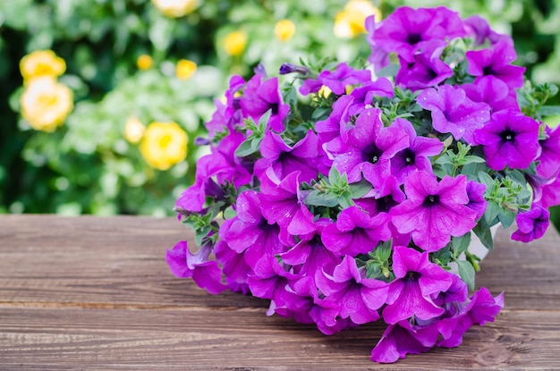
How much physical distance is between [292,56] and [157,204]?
2.12 feet

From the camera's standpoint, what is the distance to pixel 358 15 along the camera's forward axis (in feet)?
6.36

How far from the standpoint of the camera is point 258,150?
956 mm

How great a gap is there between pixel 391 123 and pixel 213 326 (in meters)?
0.40

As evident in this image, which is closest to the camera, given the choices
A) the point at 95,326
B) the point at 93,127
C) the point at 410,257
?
the point at 410,257

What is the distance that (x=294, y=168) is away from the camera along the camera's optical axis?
0.91 metres

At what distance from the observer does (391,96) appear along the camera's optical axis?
918mm

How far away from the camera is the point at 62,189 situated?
7.47ft

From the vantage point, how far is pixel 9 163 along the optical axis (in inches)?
93.4

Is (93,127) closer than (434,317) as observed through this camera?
No

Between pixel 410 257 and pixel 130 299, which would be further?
pixel 130 299

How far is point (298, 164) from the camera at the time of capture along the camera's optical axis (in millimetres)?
907

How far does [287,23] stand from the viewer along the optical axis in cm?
204

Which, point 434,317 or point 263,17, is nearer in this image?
point 434,317

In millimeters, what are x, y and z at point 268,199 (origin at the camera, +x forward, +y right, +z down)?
(869, -15, 19)

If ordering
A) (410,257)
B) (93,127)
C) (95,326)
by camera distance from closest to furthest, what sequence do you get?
(410,257)
(95,326)
(93,127)

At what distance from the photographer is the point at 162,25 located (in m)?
2.17

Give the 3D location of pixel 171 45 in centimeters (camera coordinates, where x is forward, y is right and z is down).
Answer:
(233, -38, -49)

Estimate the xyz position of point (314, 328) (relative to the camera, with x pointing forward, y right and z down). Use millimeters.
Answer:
(994, 51, 213)

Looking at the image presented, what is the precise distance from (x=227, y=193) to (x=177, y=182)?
121 centimetres

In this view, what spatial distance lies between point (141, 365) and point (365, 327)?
0.33 m

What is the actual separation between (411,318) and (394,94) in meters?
0.31

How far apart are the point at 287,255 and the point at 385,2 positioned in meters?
1.45
